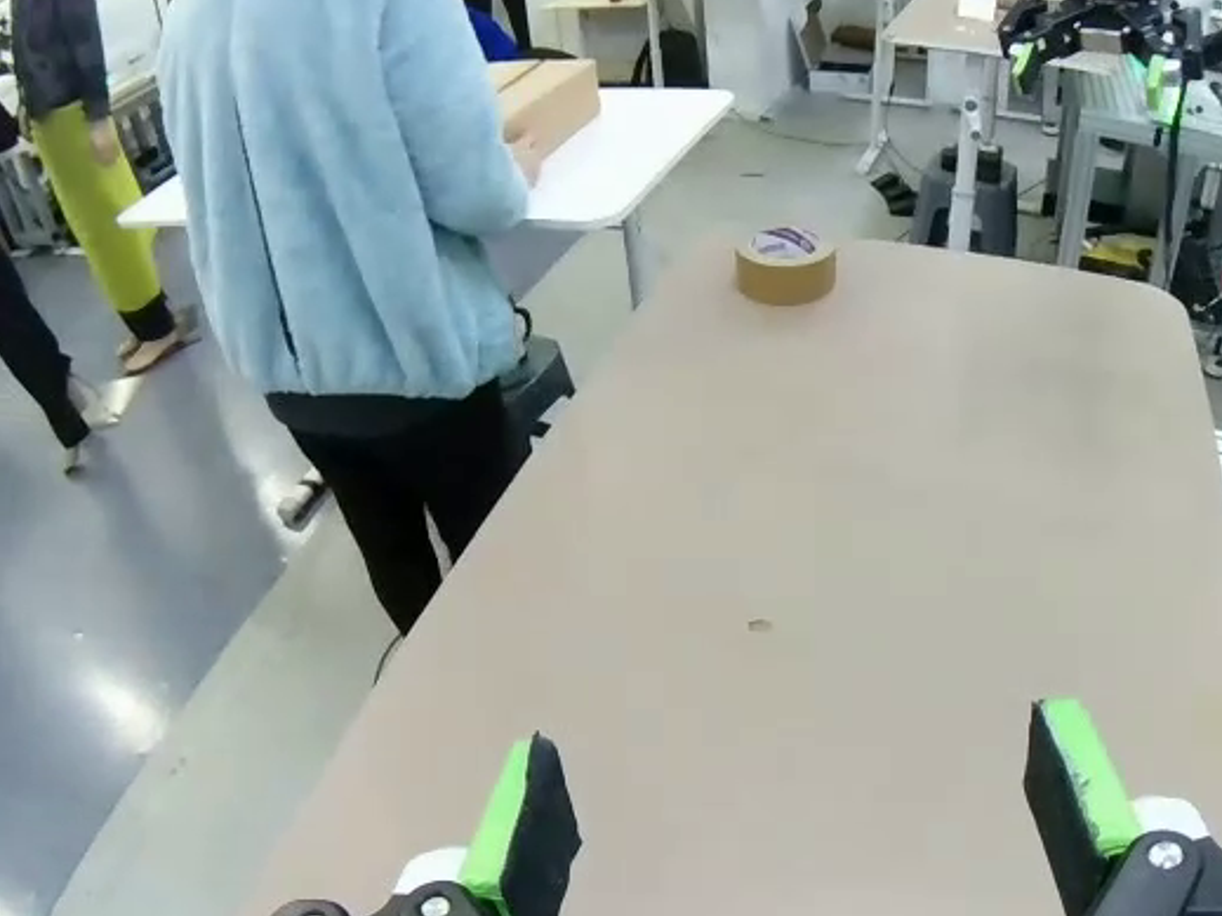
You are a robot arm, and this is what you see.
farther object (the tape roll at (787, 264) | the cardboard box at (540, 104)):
the cardboard box
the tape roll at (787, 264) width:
0.105 metres
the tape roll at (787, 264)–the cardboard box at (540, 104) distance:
0.653 metres
